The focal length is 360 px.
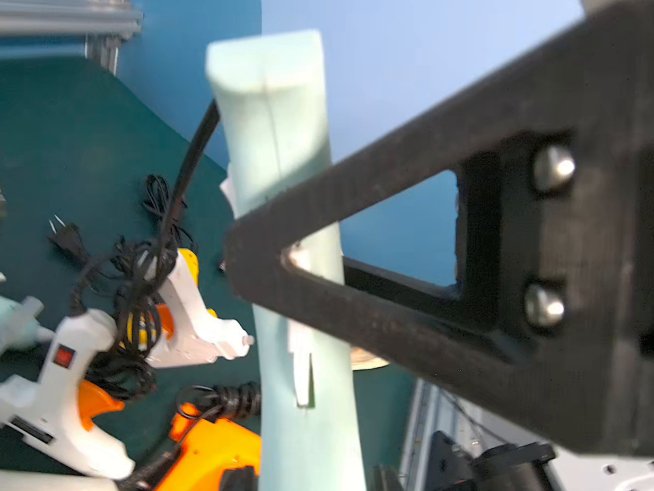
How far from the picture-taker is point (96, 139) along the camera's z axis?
1.527 ft

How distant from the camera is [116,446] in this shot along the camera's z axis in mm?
255

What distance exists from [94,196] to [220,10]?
299 millimetres

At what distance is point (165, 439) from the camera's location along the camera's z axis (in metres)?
0.291

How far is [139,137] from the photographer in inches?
20.07

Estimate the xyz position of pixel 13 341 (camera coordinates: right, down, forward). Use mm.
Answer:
(-242, 70, 268)

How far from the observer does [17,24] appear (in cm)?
43.8

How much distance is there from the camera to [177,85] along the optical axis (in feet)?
1.925

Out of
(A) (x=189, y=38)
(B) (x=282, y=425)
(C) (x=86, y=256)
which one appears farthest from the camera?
(A) (x=189, y=38)

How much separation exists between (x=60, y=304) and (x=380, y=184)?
35.8cm

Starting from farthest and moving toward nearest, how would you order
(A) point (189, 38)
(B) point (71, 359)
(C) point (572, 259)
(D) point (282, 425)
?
1. (A) point (189, 38)
2. (B) point (71, 359)
3. (D) point (282, 425)
4. (C) point (572, 259)

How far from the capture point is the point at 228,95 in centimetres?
7.6

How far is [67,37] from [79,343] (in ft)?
1.639

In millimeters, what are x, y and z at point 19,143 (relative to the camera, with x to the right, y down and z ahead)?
(-343, -105, 402)

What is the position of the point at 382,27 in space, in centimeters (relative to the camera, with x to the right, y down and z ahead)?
(6.9, -25.1, 46.4)

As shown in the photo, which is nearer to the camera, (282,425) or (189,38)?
(282,425)

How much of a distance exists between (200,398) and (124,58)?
0.543m

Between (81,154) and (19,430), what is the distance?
31.4 cm

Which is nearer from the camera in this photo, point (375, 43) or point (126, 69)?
point (375, 43)

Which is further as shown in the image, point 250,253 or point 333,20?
point 333,20

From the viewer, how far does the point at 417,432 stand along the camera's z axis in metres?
0.426

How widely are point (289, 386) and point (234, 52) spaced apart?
6.8 centimetres

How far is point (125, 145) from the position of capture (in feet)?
1.593
